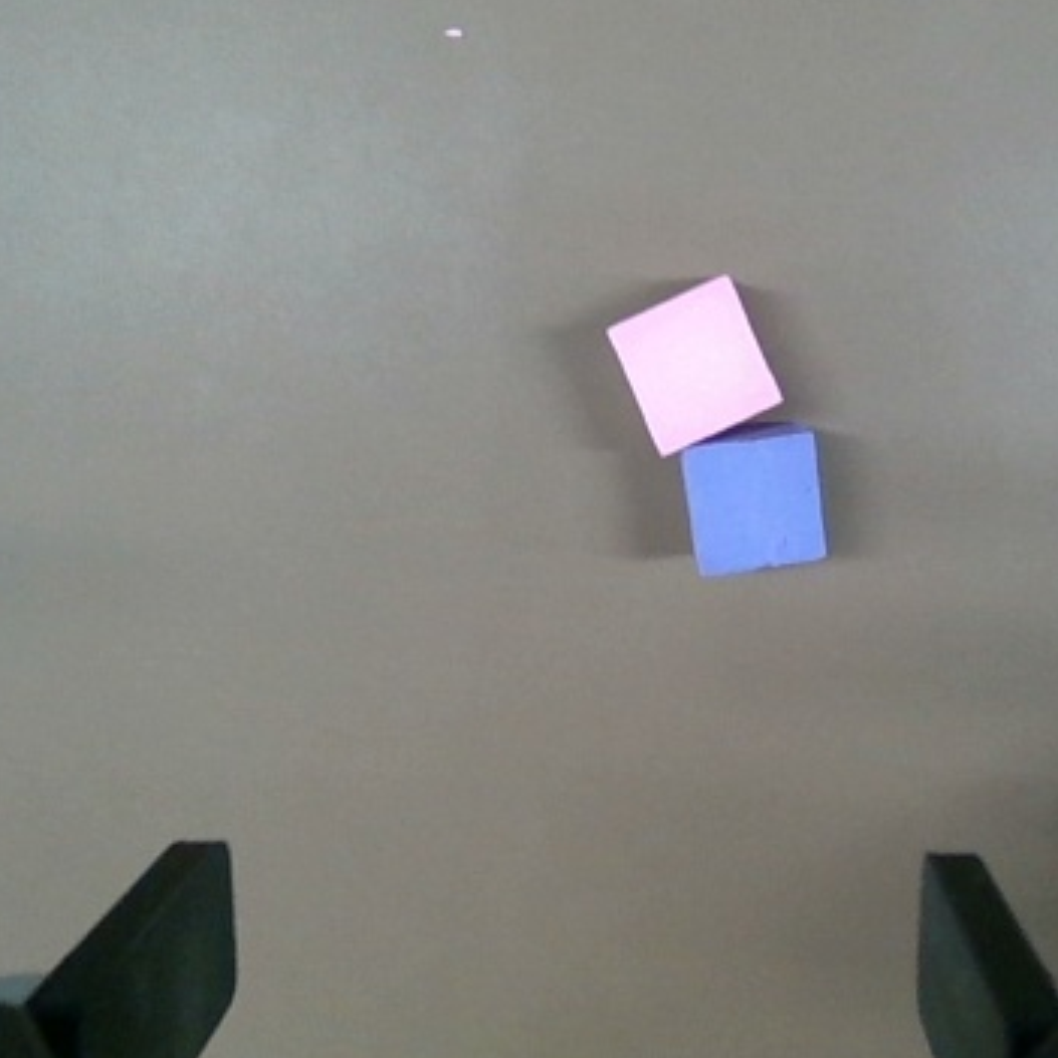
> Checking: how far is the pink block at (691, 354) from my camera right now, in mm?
The depth is 518 mm.
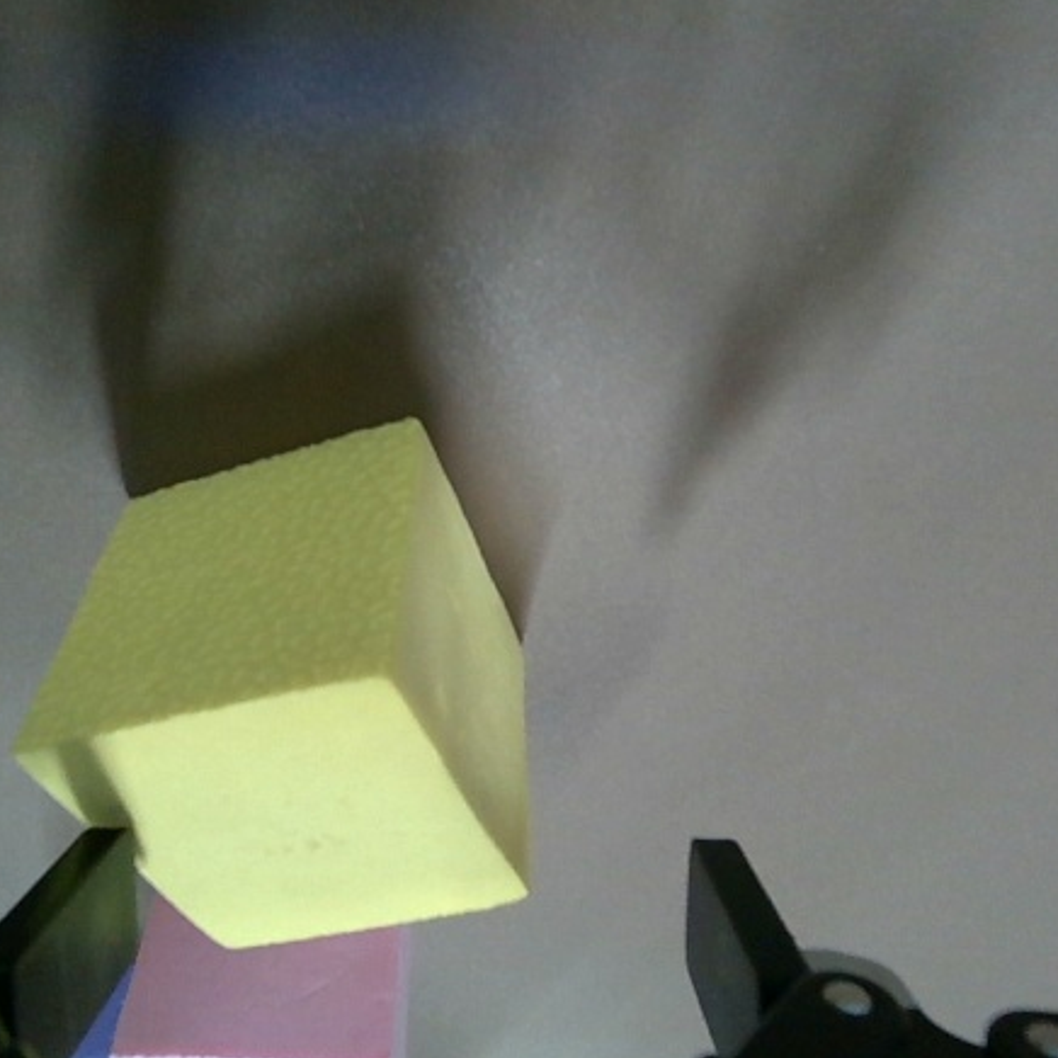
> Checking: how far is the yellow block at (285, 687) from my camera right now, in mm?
The depth is 124 mm.
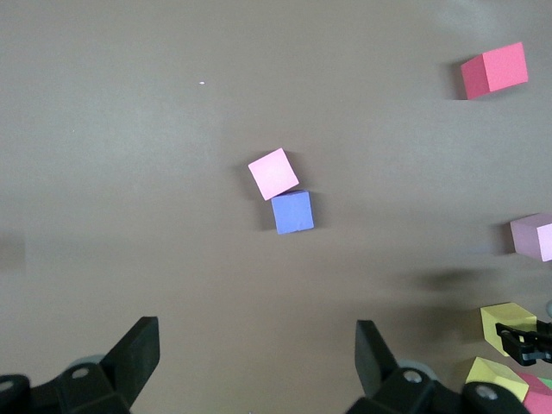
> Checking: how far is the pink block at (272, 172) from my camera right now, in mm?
The depth is 520 mm.
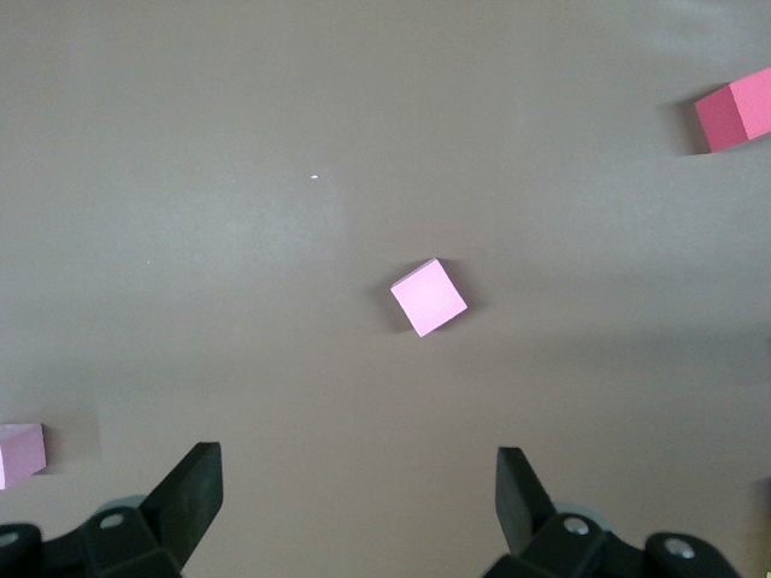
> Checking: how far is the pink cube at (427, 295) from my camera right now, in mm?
The depth is 499 mm.
